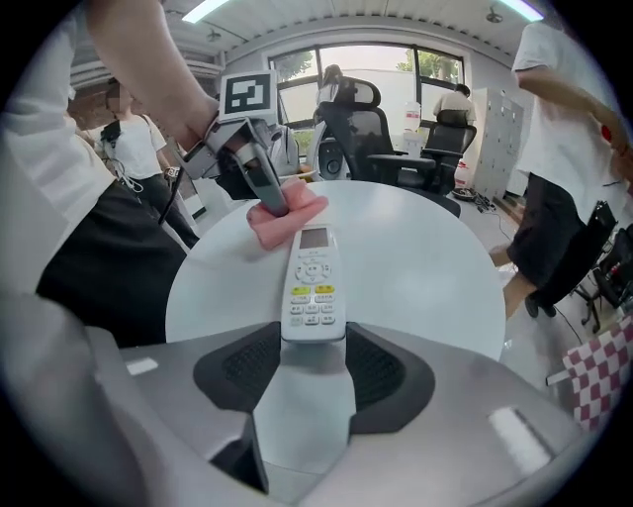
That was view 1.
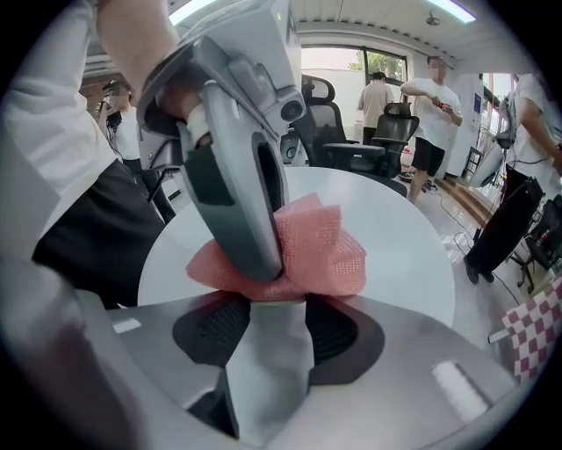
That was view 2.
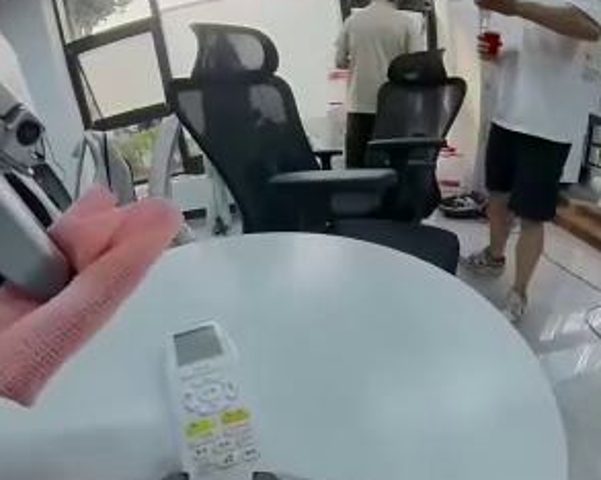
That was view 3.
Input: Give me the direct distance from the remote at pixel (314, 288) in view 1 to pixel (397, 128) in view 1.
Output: around 3.259 m
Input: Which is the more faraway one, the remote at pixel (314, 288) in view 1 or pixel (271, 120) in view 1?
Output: pixel (271, 120) in view 1
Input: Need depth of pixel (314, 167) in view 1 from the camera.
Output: around 0.984 m
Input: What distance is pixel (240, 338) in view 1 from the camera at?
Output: around 0.075 m
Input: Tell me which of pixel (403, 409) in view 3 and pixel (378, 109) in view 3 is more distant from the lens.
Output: pixel (378, 109) in view 3
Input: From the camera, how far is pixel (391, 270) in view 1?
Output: around 0.155 m
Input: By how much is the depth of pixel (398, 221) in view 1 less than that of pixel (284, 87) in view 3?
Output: 0.915 m
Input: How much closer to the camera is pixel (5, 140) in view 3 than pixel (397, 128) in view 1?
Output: 1.868 m
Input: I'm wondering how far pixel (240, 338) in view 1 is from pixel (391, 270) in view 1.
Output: around 0.155 m
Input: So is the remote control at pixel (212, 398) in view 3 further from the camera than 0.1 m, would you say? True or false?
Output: true
